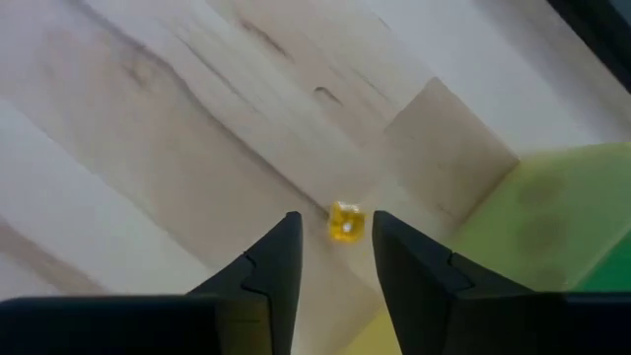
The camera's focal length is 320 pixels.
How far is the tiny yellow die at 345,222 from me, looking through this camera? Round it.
6 inches
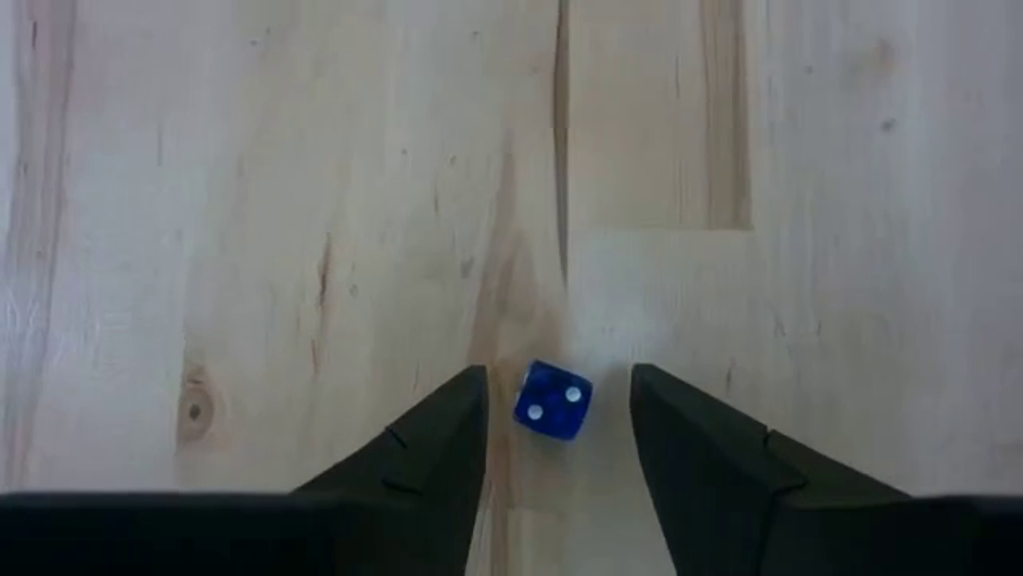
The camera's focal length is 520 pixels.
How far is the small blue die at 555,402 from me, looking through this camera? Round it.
4 inches
